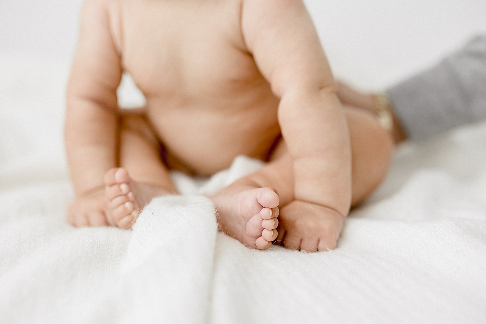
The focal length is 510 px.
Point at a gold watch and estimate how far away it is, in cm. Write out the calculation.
Pixel: (384, 111)
Edges: (379, 93), (391, 133)
Apparent size = √((391 - 379)² + (133 - 93)²) = 42 px
Physical size ≈ 4.5 cm
Distance from the camera = focal length · physical size / apparent size = 510 · 4.5 / 42 = 54.6 cm
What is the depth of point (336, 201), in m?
0.348
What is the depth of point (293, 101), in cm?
34.8
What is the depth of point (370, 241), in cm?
32.5
